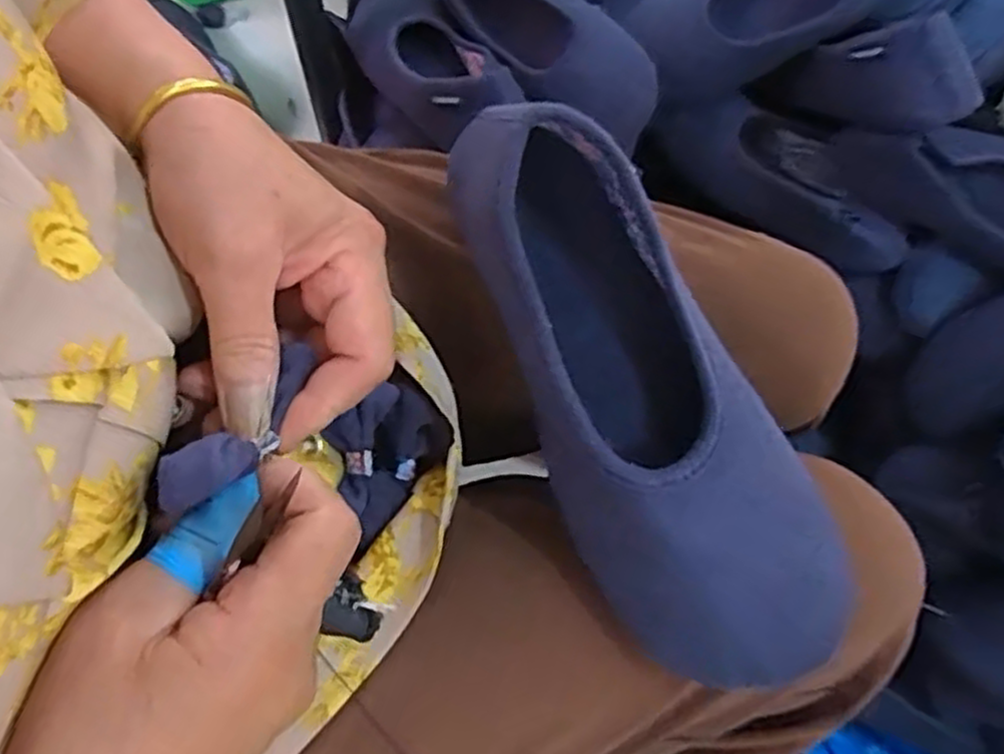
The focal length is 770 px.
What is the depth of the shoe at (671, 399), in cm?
30.4
